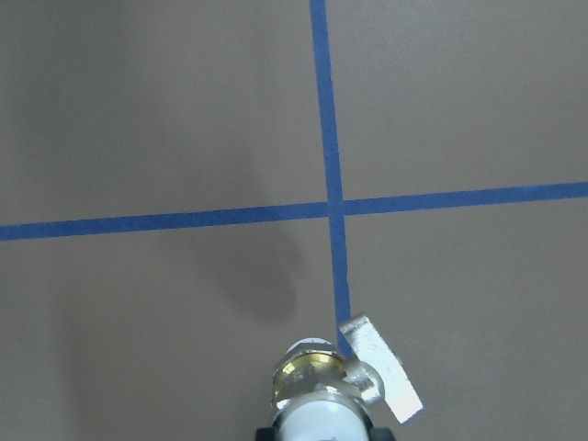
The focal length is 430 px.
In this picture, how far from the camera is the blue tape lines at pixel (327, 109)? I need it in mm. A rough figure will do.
276 mm

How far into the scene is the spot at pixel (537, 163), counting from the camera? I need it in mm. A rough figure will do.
278 mm

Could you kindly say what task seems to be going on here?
Possibly gripping or handling a small shiny object.

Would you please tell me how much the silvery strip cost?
I'm sorry, but the photo can't show what the strip cost.

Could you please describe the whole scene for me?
The photo looks down on a plain grey-brown surface marked with blue lines that cross each other. Near the bottom there is a cluster of shiny metallic or whitish parts with a golden-looking area, beside a flat silvery strip. A rounded pale shape sits in front of them at the bottom edge.

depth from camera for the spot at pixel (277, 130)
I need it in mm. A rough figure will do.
277 mm

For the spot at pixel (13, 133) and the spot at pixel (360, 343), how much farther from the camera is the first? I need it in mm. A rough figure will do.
76 mm

